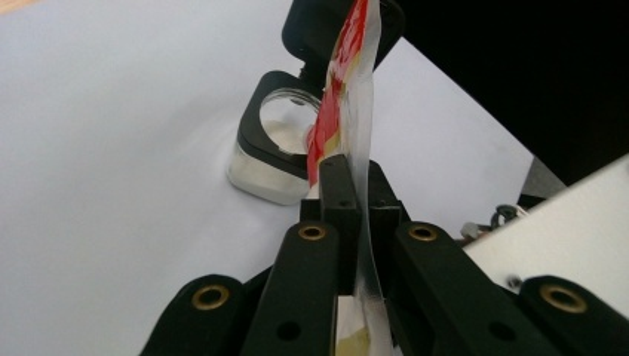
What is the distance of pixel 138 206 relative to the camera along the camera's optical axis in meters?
0.252

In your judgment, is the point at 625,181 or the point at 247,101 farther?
the point at 247,101

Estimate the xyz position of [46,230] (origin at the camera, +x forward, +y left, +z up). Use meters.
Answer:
(0.224, 0.188, -0.037)

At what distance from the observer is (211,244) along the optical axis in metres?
0.261

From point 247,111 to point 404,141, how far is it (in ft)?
0.713

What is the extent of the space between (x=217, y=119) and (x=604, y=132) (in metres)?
1.258

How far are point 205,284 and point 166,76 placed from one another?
29.3 cm

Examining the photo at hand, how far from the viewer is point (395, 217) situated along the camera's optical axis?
3.31 inches

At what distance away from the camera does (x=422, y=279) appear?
62mm

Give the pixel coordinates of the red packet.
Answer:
[343, 97]

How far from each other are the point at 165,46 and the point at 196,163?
12.8 centimetres

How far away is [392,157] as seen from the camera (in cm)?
36.3

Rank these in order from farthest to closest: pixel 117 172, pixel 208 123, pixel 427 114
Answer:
pixel 427 114 > pixel 208 123 > pixel 117 172

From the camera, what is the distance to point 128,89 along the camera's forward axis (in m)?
0.284

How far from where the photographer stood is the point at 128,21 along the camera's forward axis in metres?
0.310

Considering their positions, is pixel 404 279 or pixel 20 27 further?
pixel 20 27

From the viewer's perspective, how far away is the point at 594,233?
0.109m

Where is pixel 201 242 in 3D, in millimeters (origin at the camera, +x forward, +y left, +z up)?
(259, 91, -52)
